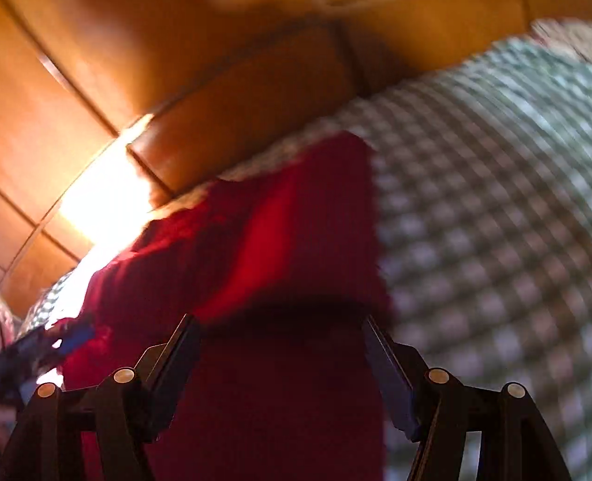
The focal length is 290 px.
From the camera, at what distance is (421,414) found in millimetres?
63

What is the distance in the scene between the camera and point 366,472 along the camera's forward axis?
116 mm

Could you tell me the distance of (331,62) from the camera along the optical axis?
1.227 feet

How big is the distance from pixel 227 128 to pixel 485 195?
15.06 inches

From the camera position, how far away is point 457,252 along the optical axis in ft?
0.606

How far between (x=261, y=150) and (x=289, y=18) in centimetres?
22.6

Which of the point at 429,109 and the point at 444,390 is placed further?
the point at 429,109

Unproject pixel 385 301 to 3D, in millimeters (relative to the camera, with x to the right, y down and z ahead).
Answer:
(59, 40, 180)

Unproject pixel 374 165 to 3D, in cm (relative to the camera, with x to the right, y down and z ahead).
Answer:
(7.8, -7.4, 27.2)

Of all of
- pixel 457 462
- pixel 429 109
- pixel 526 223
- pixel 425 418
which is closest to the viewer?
pixel 457 462

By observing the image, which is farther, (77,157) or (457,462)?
(77,157)

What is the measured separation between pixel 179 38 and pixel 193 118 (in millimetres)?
136

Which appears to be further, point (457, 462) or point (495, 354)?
point (495, 354)

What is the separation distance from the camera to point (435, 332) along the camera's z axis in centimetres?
15.8

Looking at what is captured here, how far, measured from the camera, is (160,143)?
0.432 meters

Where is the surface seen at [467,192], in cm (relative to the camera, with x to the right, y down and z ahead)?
(14.5, -4.2, 21.0)

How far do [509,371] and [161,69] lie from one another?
0.517 m

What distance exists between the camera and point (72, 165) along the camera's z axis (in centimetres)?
42.0

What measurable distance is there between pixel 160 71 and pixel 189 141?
13.4cm

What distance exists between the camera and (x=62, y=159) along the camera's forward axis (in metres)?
0.403

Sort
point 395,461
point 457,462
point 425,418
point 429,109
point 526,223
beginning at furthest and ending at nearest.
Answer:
point 429,109
point 526,223
point 395,461
point 425,418
point 457,462

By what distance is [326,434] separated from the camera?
13.7 centimetres

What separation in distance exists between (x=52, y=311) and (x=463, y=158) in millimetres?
793
